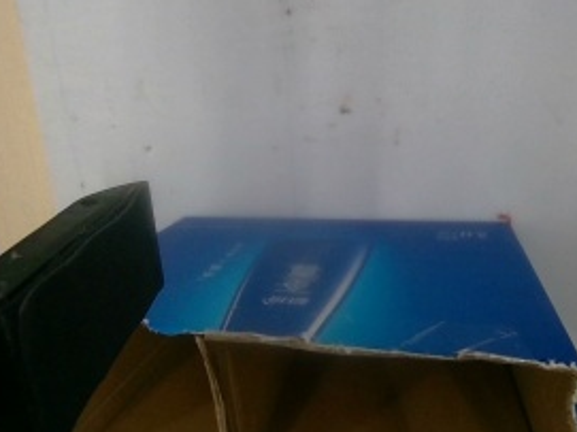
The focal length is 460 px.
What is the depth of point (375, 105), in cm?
31.9
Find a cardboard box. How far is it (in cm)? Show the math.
Location: (343, 326)
Endpoints: (148, 327), (566, 330)
Apparent span = sqrt((566 - 148)^2 + (330 - 327)^2) = 418 px
Real span ≈ 17.7 cm
Distance from the camera = focal length * real span / apparent span = 460 * 17.7 / 418 = 19.5 cm
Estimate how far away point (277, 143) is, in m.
0.337
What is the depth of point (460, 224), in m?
0.321
